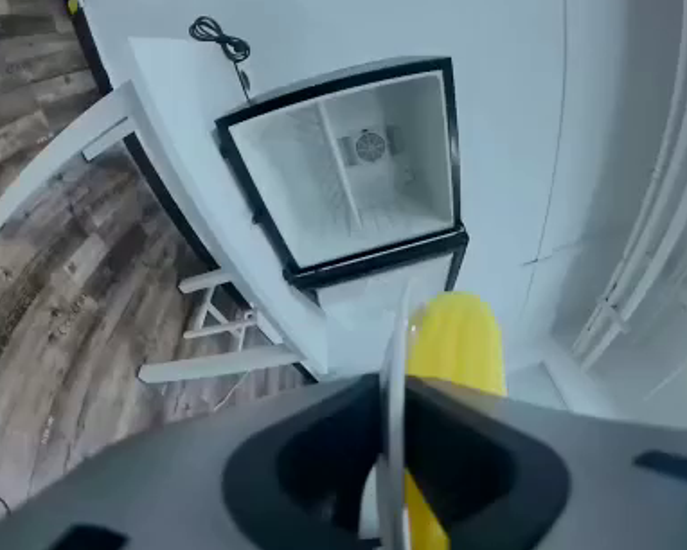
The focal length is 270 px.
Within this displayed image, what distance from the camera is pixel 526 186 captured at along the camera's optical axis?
1.303 metres

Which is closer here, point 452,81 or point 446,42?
point 452,81

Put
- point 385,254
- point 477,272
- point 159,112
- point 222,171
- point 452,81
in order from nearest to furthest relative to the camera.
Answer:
point 159,112
point 452,81
point 222,171
point 385,254
point 477,272

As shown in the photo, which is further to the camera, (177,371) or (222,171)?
(177,371)

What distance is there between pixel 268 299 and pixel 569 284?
261.8 centimetres

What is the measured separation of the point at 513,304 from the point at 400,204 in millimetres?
1936

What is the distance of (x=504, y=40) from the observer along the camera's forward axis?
0.787 m

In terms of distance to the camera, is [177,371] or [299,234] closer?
[299,234]

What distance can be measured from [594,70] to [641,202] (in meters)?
1.317

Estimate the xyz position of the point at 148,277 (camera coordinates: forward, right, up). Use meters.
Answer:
(1.096, -0.851, -0.027)

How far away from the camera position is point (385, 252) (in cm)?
67.0

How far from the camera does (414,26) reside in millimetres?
783

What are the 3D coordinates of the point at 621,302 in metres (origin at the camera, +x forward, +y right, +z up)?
(1.501, 2.190, -0.294)

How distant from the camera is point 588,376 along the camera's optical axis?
205.1 centimetres

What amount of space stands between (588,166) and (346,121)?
64.46 inches

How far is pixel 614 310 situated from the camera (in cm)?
155.6

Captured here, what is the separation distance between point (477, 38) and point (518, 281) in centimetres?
175.3

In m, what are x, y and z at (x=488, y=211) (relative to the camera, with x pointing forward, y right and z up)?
(1.424, 0.852, 0.373)

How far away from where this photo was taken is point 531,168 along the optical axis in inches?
48.09

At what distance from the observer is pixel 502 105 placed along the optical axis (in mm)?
997

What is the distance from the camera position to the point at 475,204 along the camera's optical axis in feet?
4.545

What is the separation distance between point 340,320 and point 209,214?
55.2 centimetres

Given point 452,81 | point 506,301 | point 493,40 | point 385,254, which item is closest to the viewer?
point 452,81
